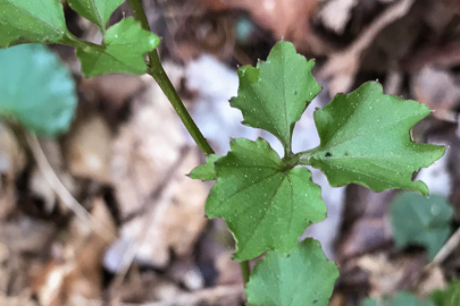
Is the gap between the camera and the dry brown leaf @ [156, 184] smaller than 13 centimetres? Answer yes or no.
no

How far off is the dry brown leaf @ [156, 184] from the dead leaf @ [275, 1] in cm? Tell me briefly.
I'd say 6.2 centimetres.

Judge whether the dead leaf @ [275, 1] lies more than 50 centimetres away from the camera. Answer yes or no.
no

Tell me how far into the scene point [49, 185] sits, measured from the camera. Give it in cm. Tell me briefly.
24.9 centimetres or so.

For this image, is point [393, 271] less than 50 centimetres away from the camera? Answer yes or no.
yes

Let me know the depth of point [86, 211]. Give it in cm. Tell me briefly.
Point [86, 211] sits about 24.7 centimetres away.

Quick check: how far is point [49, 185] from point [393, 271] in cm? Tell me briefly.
Just about 9.9 centimetres.

